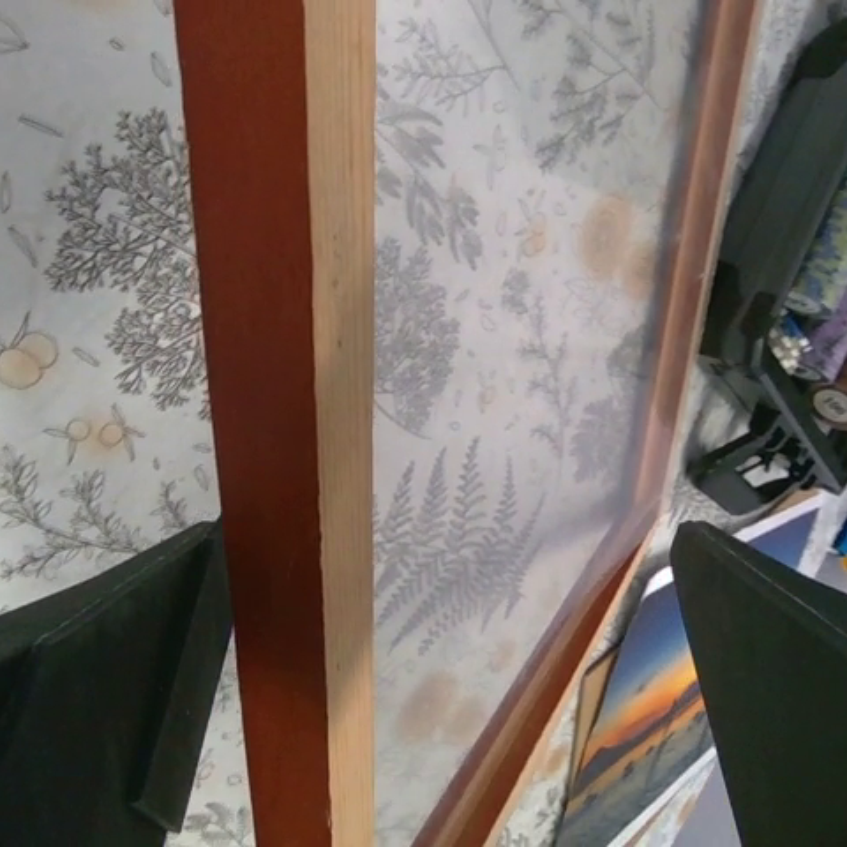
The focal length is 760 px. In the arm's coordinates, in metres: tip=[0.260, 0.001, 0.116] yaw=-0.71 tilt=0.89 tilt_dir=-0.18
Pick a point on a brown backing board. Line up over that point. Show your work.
Brown backing board: at (277, 57)
Where the gripper would land: (181, 380)
Gap right in the image ≈ -0.036 m, ignoring height (the point only appears right of the landing spot because of the viewpoint)
Gap up in the image ≈ 0.083 m
Image right, in the arm's axes = (cos(yaw), sin(yaw)) = (cos(-0.71), sin(-0.71)) = (0.758, -0.652)
Image up, in the arm's axes = (-sin(yaw), cos(yaw)) = (0.652, 0.758)
Move = gap right · image right + gap up · image up = -0.036 · (0.758, -0.652) + 0.083 · (0.652, 0.758) = (0.027, 0.086) m
Target = tip + move = (0.260, 0.001) + (0.027, 0.086) = (0.287, 0.087) m
Length of the move = √(0.027² + 0.086²) = 0.090 m
Lined up before moving (within 0.02 m)? 0.090 ≥ 0.02, so no
